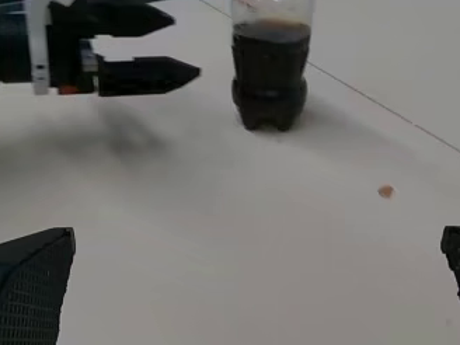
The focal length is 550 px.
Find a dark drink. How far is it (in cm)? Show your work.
Position in the image: (271, 48)
Edge pixels: (272, 20), (272, 125)
Apparent span = 125 - 20 = 105 px
Actual span ~ 8.2 cm
Distance = focal length * actual span / apparent span = 550 * 8.2 / 105 = 43.0 cm
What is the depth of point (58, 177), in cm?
39.9
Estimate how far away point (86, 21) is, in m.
0.380
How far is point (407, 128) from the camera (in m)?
0.438
